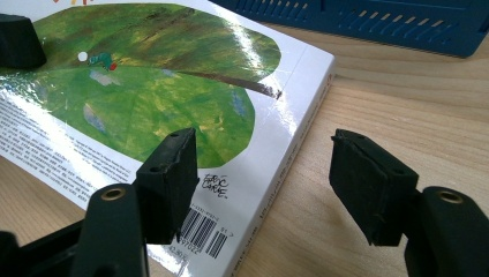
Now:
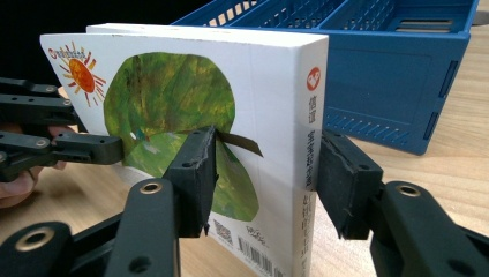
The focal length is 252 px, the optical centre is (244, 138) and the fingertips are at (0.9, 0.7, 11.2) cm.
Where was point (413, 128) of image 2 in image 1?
[467, 15]
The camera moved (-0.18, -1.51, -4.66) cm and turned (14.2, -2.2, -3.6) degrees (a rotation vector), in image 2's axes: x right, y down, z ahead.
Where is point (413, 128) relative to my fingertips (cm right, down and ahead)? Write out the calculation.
Same point in image 1: (467, 15)
Lens distortion: small
Without the rotation = (467, 15) rotated by (-14.2, 2.2, 3.6) degrees = (471, 96)
Shift in x = 471 - 413 = 58 px
Pixels from centre = 471 - 244 = 227 px
Depth = (focal length * move right - pixels from centre * move ahead) / shift = (252 * (-0.18) - 227 * (-4.66)) / 58 = (-45.36 - (-1057.82)) / 58 = 1012.46 / 58 = 17.5 cm
Right of the camera = (x - centre x) * depth / focal length = (413 - 244) * 17.5 / 252 = 11.7 cm
Down from the camera = (y - centre y) * depth / focal length = (128 - 138) * 17.5 / 252 = -0.7 cm
From the fingertips = (right, down, depth) - fingertips = (11.7, -0.7, 17.5) - (0.9, 0.7, 11.2) = (10.8, -1.4, 6.3) cm
Between the fingers? no
